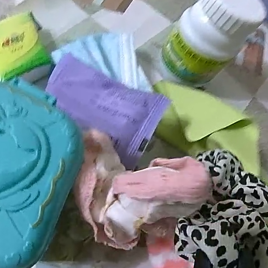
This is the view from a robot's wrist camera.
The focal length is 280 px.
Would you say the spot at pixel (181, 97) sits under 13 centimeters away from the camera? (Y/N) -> N.
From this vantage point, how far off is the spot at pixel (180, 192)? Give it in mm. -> About 133 millimeters.
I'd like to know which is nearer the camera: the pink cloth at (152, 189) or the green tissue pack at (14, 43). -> The pink cloth.
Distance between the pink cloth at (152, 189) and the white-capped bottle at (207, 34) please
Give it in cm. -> About 13.3 centimeters.
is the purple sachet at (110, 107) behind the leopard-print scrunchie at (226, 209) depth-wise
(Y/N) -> Y.
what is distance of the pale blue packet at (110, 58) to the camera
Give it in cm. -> About 24.0 centimeters.
